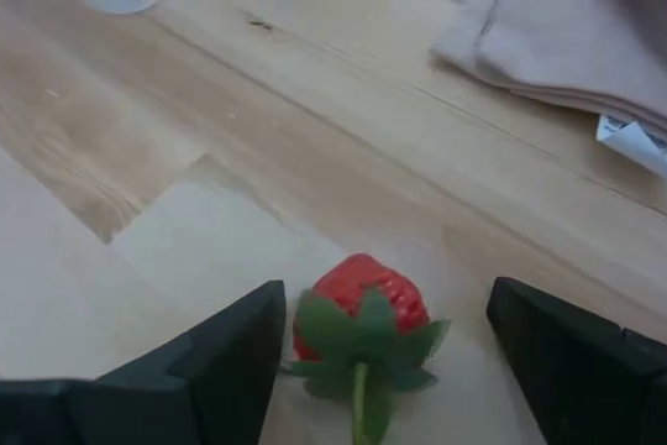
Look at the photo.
does the red strawberry located at 358,303 fall within 10 millimetres of gripper tips
Return a boolean. Answer: false
